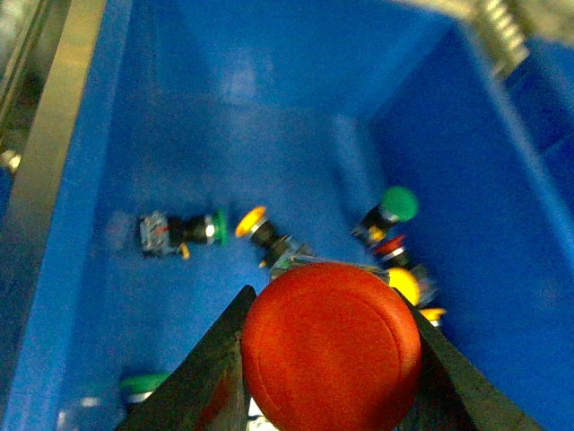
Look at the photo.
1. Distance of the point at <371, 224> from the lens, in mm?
376 mm
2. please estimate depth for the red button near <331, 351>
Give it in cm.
7.2 cm
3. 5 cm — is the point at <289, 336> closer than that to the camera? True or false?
False
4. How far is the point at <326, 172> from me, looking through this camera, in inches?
17.2 in
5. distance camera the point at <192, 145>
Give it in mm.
397 mm
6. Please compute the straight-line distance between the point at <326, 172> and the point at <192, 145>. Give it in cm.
16.0 cm
